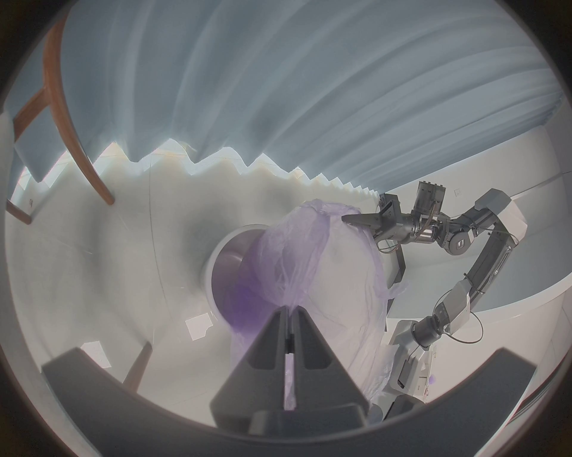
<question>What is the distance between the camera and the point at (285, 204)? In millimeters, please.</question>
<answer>roughly 719 mm</answer>
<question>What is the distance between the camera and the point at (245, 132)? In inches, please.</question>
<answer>roughly 18.2 in</answer>
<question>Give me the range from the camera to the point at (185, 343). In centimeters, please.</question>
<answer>roughly 30.7 cm</answer>
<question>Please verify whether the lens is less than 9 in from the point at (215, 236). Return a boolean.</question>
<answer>false</answer>
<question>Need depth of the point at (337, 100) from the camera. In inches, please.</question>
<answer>roughly 15.5 in</answer>
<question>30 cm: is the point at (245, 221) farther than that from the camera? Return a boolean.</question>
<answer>true</answer>
